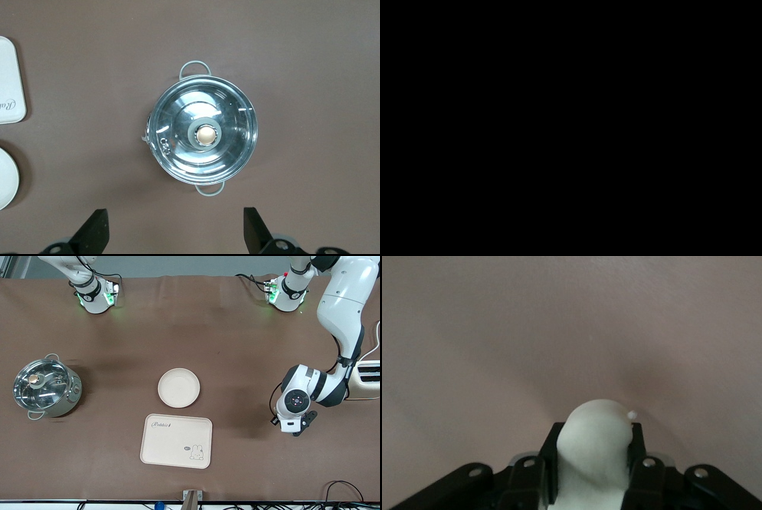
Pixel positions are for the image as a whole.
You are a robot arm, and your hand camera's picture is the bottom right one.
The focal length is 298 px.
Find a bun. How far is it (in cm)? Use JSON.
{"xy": [593, 446], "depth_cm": 12.6}
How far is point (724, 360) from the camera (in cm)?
16.6
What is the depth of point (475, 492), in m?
0.10
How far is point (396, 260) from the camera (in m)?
0.22
